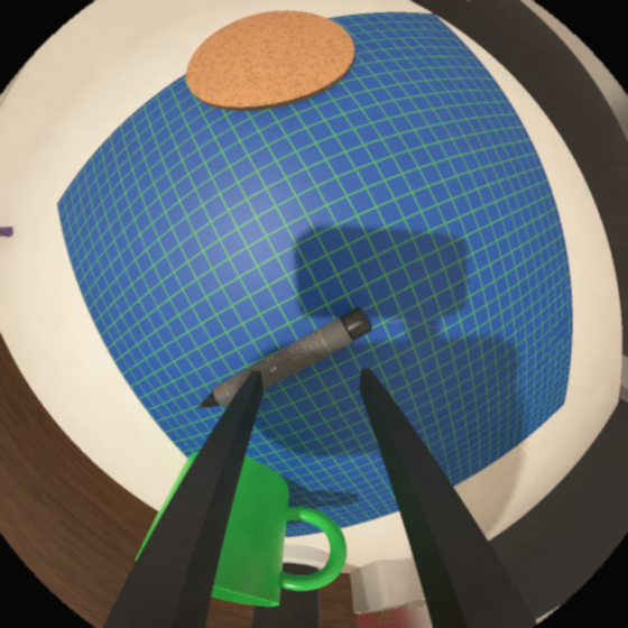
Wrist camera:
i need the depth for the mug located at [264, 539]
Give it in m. 0.080m
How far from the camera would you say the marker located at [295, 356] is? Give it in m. 0.096m
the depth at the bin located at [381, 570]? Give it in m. 0.171m
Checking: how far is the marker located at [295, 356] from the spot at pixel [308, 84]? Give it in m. 0.124m
